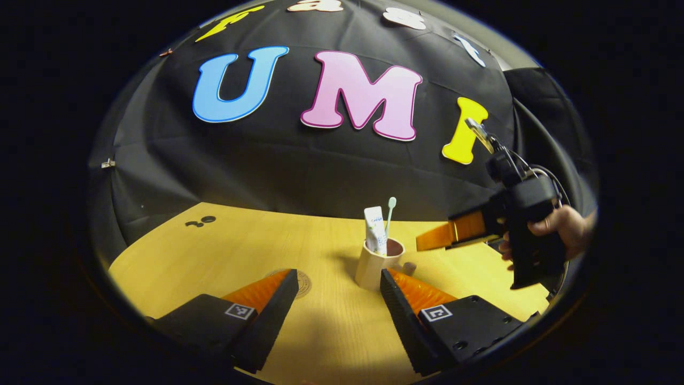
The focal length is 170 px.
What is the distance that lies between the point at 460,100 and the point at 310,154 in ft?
2.00

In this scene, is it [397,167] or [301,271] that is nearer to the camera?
[301,271]

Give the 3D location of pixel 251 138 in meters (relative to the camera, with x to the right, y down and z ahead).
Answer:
(-0.262, -0.194, 0.426)

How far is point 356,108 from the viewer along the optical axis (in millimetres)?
433

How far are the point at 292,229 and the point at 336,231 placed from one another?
129 mm

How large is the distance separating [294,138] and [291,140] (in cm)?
1.0

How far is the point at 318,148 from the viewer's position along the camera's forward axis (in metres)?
0.47

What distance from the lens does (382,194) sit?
564 millimetres

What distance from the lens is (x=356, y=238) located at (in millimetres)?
471

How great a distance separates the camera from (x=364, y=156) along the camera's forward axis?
50.4 cm

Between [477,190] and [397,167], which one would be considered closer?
[397,167]

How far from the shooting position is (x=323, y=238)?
447mm

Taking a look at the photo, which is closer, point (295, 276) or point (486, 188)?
point (295, 276)

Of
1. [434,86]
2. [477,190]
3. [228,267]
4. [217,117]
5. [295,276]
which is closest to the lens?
[295,276]

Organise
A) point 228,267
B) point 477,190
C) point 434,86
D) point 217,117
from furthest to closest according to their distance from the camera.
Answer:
point 477,190 > point 434,86 > point 217,117 > point 228,267

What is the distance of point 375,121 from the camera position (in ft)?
1.50

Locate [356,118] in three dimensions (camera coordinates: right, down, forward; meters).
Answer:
(0.044, -0.255, 0.448)

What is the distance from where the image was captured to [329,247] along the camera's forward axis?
1.325ft

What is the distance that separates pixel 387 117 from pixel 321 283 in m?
0.52

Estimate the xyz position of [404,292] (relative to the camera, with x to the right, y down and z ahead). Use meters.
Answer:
(0.046, 0.080, 0.102)

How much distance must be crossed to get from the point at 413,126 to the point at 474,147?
0.32 meters

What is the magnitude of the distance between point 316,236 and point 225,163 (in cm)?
38.7

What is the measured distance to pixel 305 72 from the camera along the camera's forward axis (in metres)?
0.36
